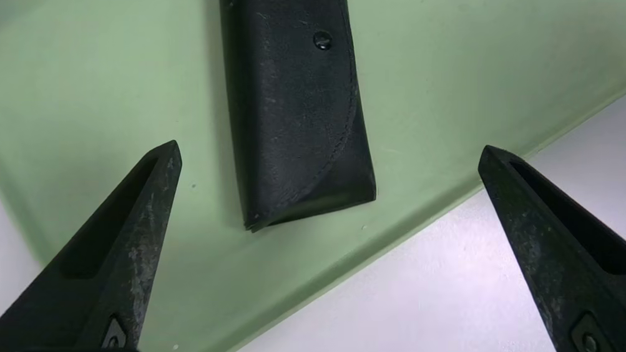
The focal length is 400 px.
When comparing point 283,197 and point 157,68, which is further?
point 157,68

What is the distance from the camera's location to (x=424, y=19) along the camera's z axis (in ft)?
0.779

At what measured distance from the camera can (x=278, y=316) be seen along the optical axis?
21.8cm

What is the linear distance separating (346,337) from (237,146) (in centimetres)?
12.0

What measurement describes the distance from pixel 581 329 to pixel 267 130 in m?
0.139

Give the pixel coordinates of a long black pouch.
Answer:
[291, 79]

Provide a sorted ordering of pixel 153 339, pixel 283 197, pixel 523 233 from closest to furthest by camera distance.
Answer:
pixel 523 233, pixel 283 197, pixel 153 339

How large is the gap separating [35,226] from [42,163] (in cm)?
3.5

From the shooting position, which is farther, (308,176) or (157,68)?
(157,68)

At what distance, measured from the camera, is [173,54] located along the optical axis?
22.8 centimetres

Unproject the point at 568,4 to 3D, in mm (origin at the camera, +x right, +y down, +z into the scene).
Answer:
(153, -103, 243)

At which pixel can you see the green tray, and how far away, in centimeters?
(55, 97), 22.3 centimeters

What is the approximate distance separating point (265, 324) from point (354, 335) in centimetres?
4.9

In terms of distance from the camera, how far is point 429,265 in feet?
0.748

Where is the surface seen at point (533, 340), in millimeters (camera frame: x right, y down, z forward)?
(122, 91, 228)

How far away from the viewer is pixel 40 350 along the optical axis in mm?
59

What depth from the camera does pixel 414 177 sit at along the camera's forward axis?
0.752 ft

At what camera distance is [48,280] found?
2.77 inches

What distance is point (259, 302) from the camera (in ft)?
0.720
